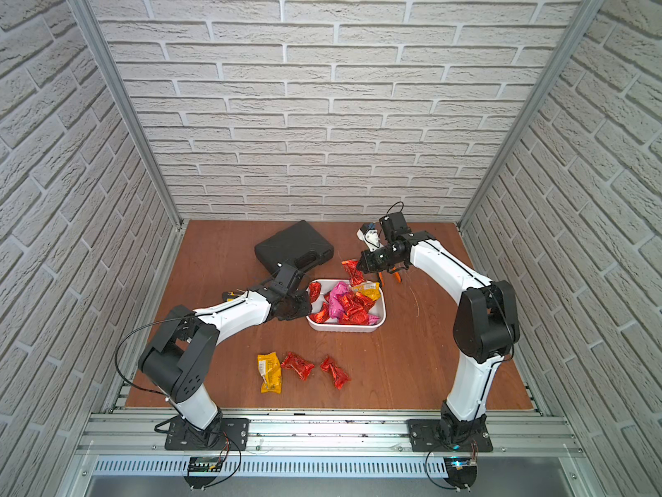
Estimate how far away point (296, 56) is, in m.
0.799
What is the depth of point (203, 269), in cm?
109.1
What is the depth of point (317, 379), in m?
0.846
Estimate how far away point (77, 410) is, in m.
0.735
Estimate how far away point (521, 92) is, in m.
0.875
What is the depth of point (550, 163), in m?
0.826
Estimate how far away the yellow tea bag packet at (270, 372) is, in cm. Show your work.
Endpoints: (267, 352), (273, 392)
True span ≈ 10.5 cm
Span in pixels = √((273 - 267)² + (392 - 352)²) = 40 px
Focal length ≈ 300 px
Distance = focal length × true span / span in pixels = 300 × 10.5 / 40 = 78.8 cm
